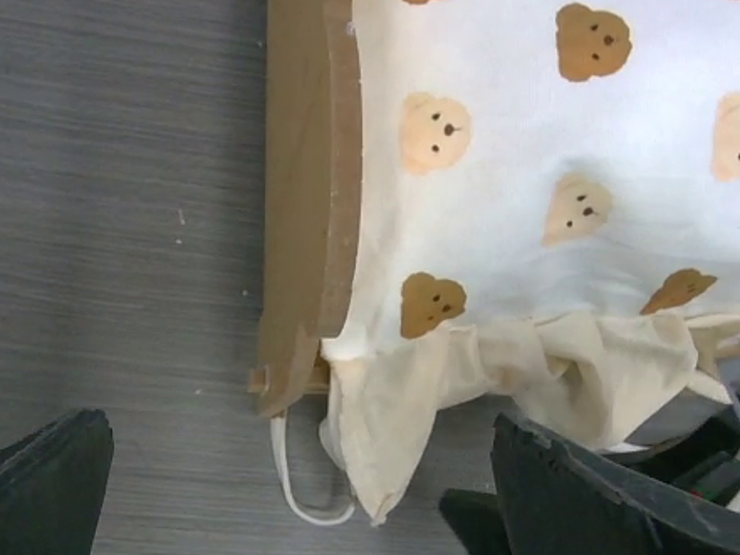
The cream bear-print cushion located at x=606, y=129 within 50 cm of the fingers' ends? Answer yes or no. yes
